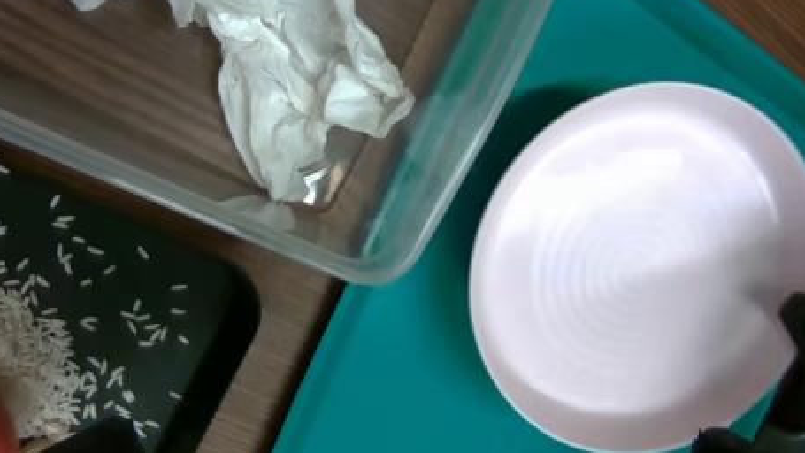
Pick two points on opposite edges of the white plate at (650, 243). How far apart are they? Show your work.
True size: about 20.1 cm
Edge pixels: (577, 446), (712, 89)
Apparent size = sqrt((712 - 577)^2 + (446 - 89)^2) = 382 px
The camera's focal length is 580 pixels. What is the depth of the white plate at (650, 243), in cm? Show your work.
Depth = focal length * true size / apparent size = 580 * 20.1 / 382 = 30.5 cm
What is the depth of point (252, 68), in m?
0.248
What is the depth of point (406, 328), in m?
0.307
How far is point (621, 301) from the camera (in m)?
0.327
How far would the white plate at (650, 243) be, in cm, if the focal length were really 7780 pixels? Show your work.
Depth = focal length * true size / apparent size = 7780 * 20.1 / 382 = 409.4 cm
